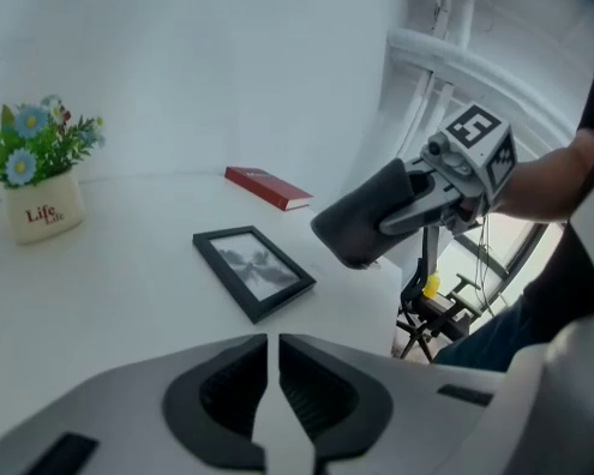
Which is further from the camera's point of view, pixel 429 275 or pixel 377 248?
pixel 429 275

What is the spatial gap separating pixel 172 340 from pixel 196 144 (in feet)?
1.651

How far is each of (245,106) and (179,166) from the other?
0.279 metres

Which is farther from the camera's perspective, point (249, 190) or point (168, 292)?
point (249, 190)

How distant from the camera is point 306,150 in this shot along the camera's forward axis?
0.903 meters

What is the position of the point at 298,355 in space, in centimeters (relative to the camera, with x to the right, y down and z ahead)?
(0.2, 5.9, 8.0)

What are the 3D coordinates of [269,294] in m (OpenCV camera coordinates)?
(-0.032, 0.068, 0.206)

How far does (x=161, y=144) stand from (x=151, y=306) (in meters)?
0.421

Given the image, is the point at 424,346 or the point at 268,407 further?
the point at 424,346

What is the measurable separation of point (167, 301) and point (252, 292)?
93 millimetres

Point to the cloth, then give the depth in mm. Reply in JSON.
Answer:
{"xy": [366, 216], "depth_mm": 205}

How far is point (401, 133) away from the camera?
1.271 metres

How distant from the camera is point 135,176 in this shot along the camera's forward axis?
1.063 ft

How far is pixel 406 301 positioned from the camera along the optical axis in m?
1.235

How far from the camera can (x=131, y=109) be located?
0.250 metres

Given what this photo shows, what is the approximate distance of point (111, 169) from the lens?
27.3cm

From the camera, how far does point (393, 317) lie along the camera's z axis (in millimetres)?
279

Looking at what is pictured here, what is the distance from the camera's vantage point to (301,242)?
366mm
